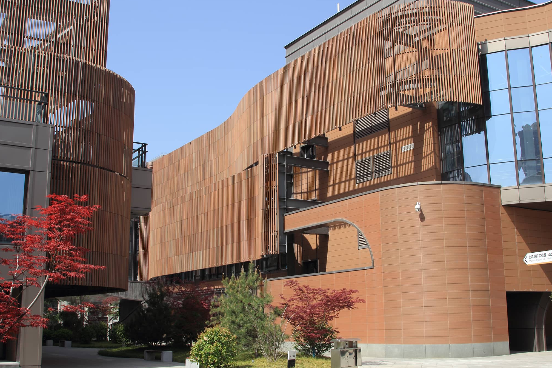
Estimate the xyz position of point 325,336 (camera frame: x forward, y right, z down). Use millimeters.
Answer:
(24218, 2094, 6487)

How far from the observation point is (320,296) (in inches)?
1064

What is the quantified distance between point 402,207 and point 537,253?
473 inches

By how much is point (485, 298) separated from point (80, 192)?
19485 millimetres

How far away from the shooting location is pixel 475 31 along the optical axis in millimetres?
30424

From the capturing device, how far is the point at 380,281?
27.5 meters

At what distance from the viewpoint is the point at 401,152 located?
33.9 m

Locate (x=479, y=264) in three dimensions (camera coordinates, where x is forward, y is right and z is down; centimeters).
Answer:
(2678, 961, 379)

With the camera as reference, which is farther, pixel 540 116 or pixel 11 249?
pixel 540 116

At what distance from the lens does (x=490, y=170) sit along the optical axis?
97.4ft

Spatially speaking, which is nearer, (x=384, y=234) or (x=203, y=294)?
(x=384, y=234)

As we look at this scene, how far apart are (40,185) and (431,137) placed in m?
20.7

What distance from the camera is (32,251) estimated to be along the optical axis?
17023 millimetres

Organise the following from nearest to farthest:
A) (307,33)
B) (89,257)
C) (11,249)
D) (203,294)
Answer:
(11,249), (89,257), (203,294), (307,33)

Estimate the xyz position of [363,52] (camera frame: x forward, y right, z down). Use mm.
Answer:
(33225, 5148, -7760)

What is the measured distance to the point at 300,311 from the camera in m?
23.5

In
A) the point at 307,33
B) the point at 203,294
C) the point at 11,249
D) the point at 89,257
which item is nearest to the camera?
the point at 11,249

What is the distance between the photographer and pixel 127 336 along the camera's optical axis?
33.4m

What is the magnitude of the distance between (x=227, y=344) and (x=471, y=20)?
68.4 ft

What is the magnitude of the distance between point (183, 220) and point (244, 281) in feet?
77.0

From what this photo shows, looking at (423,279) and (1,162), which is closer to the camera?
(1,162)

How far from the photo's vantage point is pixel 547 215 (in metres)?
30.1

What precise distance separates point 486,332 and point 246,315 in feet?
36.5
